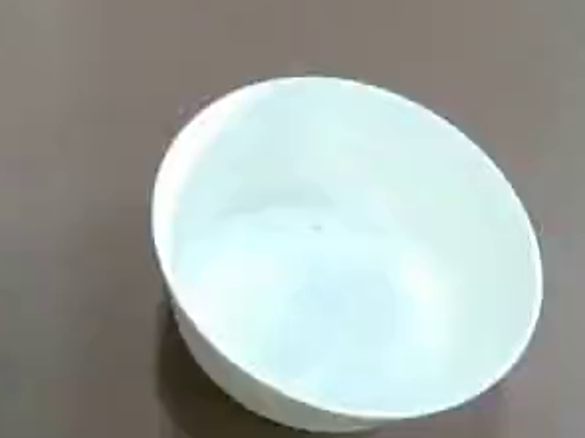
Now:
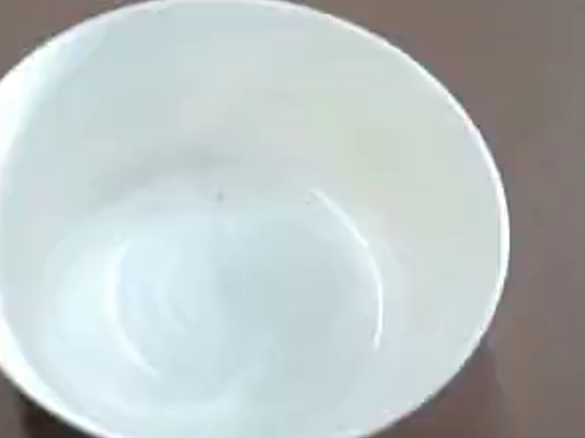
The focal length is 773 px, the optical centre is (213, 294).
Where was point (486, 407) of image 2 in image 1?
[495, 422]
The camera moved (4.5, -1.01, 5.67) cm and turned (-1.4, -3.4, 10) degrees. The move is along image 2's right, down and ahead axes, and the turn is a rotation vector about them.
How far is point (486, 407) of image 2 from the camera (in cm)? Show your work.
Same point in image 1: (495, 422)
Lens distortion: small
Without the rotation = (495, 422) rotated by (1.4, 3.4, -10) degrees = (564, 350)
Disparity in x = 564 - 486 = 78 px
Pixels from centre = 564 - 213 = 351 px
Depth = (focal length · move right - pixels from centre · move ahead) / disparity = (773 · 4.5 - 351 · 5.67) / 78 = (3478.5 - 1990.17) / 78 = 1488.33 / 78 = 19.1 cm
